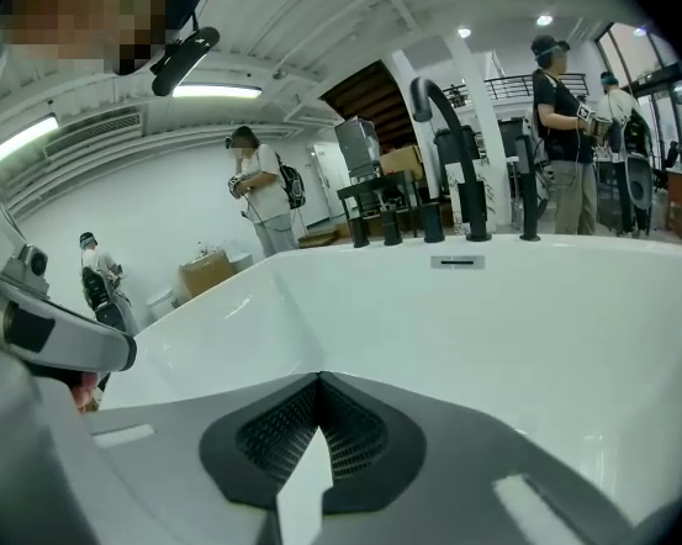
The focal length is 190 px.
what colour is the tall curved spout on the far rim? Black
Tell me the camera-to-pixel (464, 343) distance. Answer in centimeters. 37.8
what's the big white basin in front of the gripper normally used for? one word Bathing
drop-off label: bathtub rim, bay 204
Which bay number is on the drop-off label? Bay 204
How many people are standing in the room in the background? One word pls Four
